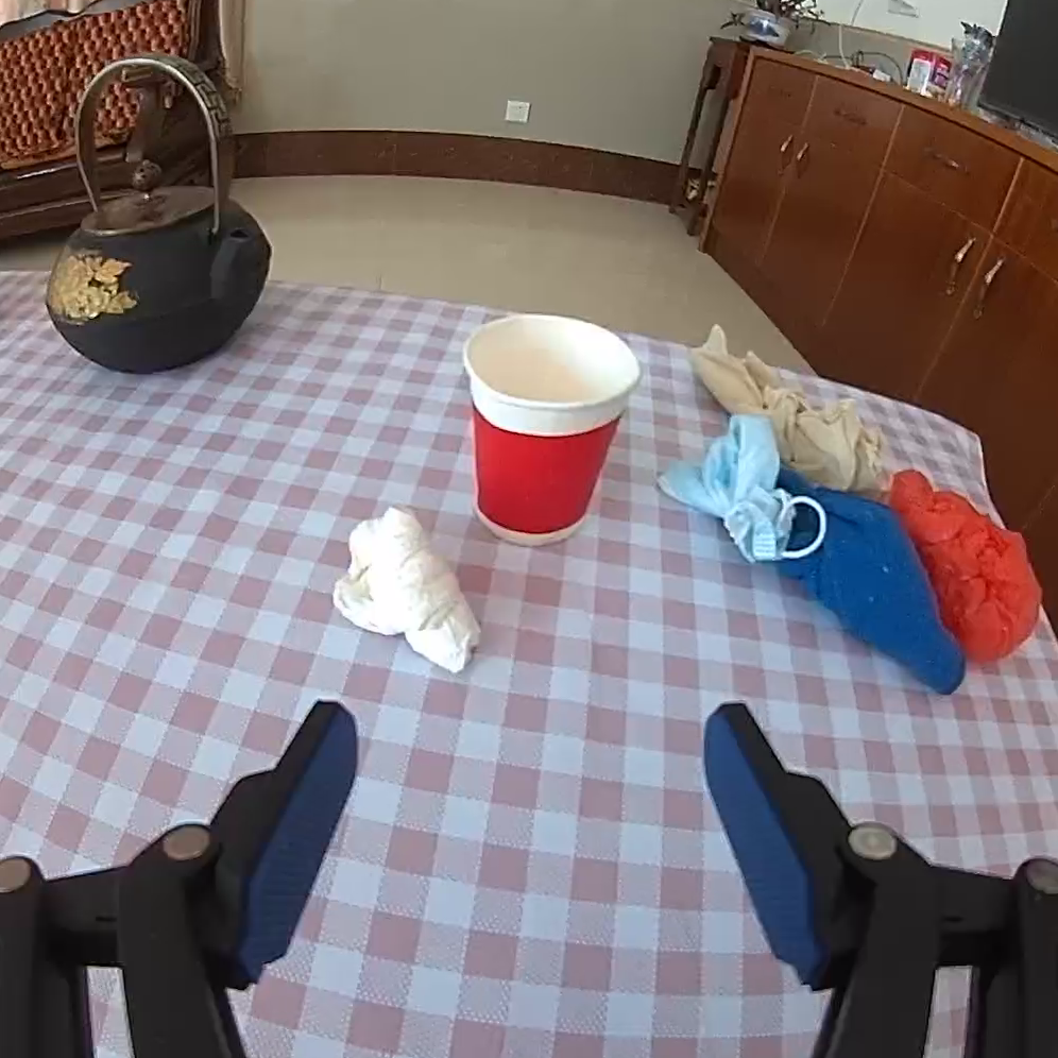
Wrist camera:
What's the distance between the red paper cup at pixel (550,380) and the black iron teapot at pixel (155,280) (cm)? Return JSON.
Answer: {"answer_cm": 22.2}
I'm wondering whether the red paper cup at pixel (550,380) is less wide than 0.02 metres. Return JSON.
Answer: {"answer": false}
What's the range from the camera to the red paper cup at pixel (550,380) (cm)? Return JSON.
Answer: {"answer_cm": 25.7}
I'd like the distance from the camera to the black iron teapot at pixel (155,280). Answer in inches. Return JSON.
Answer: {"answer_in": 11.2}
